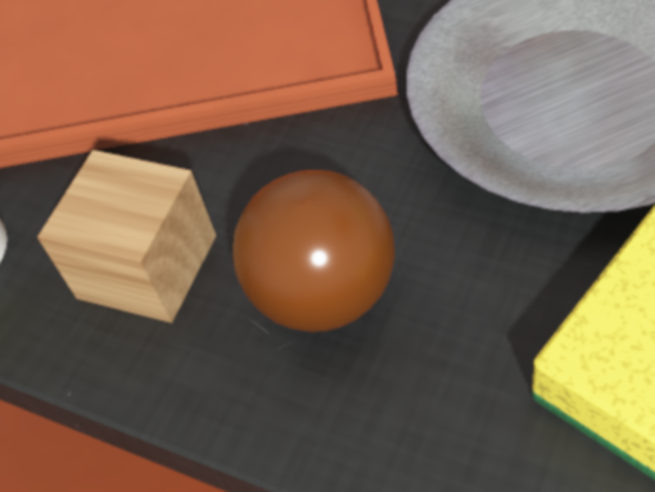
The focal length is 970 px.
relative depth pixel (547, 117) wrt the block at pixel (129, 235):
0.064 m
pixel (172, 285) depth (from camera):
0.425 m
the plate at pixel (582, 86) camera range:
0.474 m
pixel (389, 114) camera range:
0.486 m
pixel (360, 83) vs pixel (155, 406) farther:
Pixel (360, 83)
